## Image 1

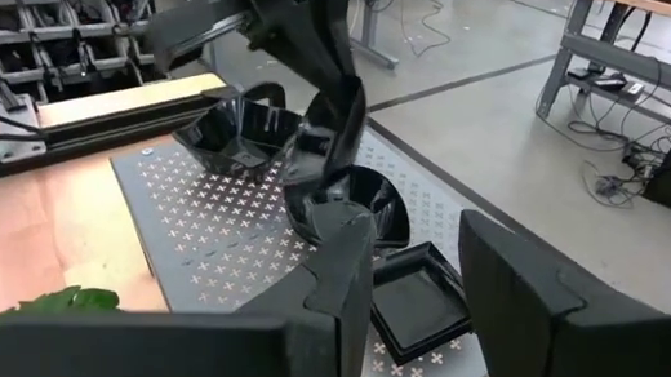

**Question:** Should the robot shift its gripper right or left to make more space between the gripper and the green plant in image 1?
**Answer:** Right.

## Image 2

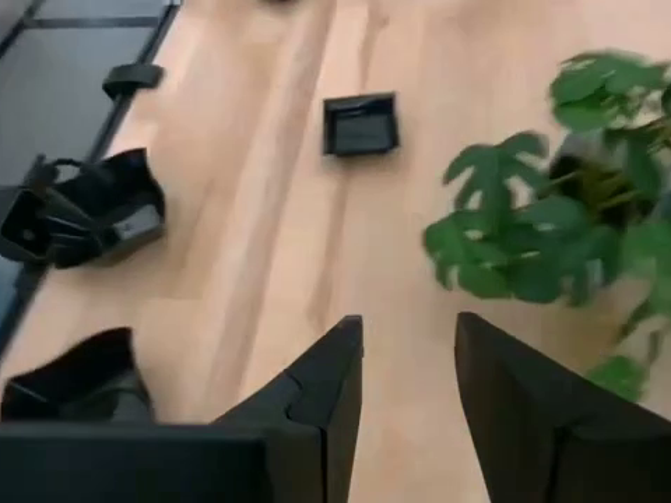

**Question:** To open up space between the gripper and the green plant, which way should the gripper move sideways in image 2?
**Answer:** Left.

